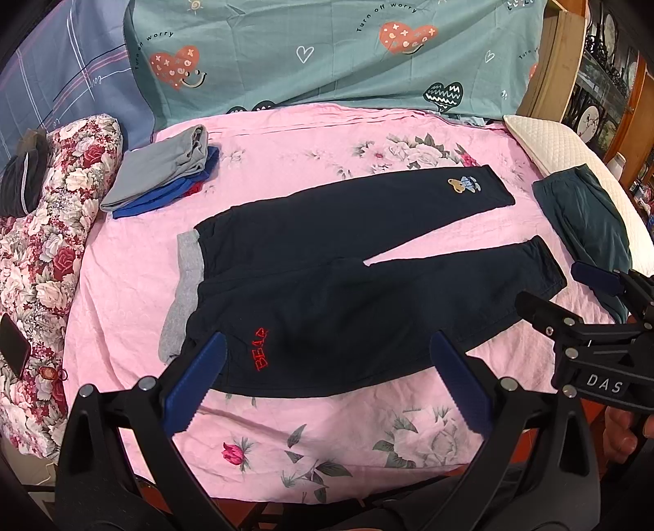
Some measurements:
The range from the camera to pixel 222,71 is 0.46m.
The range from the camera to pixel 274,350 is 0.28m.
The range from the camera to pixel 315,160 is 0.49m.
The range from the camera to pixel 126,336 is 0.28m.
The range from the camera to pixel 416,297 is 0.32m.
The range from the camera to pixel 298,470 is 0.20m.
